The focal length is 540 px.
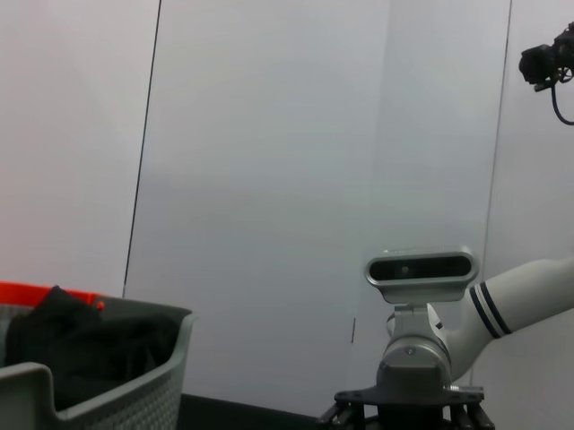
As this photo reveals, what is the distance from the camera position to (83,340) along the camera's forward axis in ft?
1.546

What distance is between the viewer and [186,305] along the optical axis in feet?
2.934

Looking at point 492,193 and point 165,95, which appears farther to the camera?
point 492,193

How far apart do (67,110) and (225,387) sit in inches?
18.79

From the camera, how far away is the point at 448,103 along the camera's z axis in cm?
142.1

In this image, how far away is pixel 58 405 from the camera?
354 mm

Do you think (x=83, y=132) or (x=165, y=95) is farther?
(x=165, y=95)

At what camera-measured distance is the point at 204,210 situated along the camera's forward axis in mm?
903

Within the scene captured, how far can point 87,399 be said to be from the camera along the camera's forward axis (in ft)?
1.220

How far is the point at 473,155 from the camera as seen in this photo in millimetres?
1392

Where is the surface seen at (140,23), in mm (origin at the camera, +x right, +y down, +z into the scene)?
(-226, -314, 887)

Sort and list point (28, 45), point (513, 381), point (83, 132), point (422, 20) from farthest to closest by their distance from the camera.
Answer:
point (422, 20) → point (513, 381) → point (83, 132) → point (28, 45)

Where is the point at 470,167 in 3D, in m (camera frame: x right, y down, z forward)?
(0.479, -0.126, 1.389)

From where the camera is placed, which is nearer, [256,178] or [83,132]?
[83,132]

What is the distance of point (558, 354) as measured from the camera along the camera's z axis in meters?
1.239

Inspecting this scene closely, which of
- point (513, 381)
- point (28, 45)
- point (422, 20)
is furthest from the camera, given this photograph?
point (422, 20)

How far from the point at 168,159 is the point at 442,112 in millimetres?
809

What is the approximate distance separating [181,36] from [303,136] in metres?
0.268

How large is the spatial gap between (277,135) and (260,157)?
0.045m

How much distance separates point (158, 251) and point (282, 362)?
27.3cm

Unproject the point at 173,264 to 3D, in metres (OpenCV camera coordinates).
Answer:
(-0.177, 0.078, 0.902)

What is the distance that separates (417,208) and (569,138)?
0.402m

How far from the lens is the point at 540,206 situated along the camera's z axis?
1348mm
